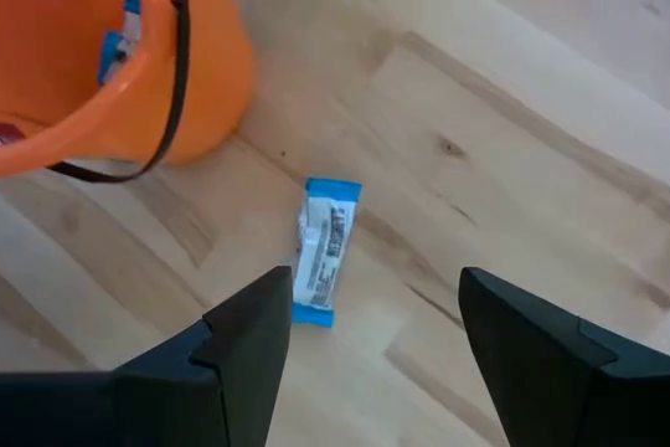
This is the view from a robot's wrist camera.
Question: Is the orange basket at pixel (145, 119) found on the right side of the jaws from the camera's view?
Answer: No

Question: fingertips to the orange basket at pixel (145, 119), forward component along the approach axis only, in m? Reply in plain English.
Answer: Ignoring sideways offset, the orange basket at pixel (145, 119) is ahead of the fingertips along the tool axis by 0.063 m.

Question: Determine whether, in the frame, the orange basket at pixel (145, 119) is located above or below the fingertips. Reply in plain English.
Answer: In the frame, the orange basket at pixel (145, 119) is above the fingertips.

